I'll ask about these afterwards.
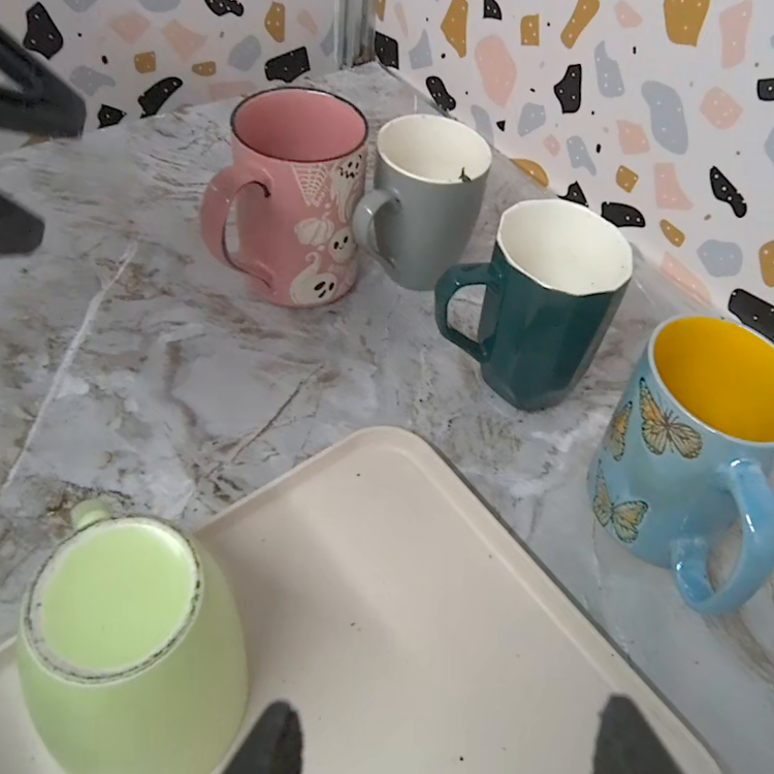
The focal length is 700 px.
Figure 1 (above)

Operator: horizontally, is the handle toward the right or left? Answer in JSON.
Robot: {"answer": "right"}
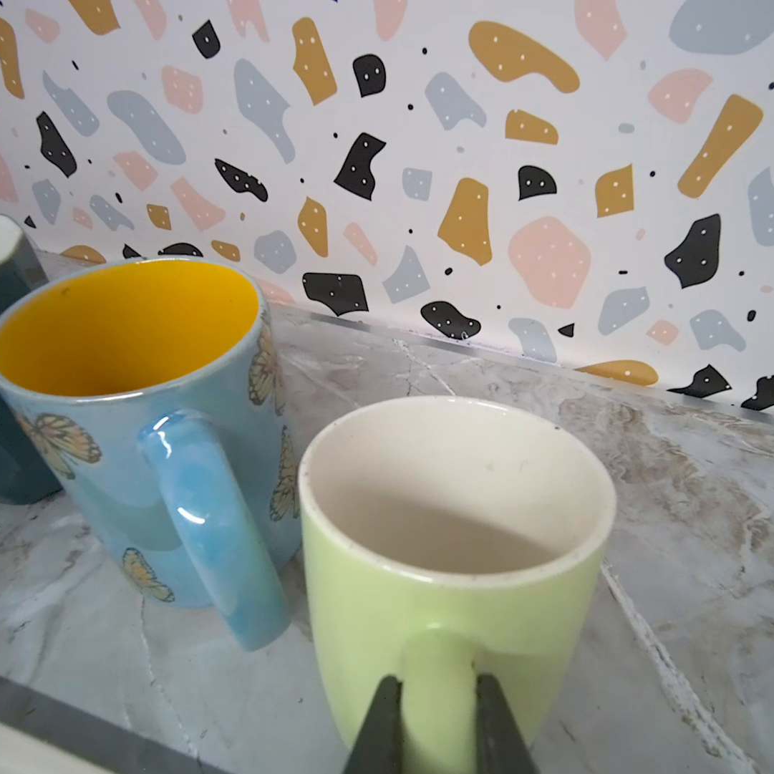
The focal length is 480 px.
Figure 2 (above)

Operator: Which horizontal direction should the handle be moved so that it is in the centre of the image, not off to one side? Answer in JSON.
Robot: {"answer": "right"}
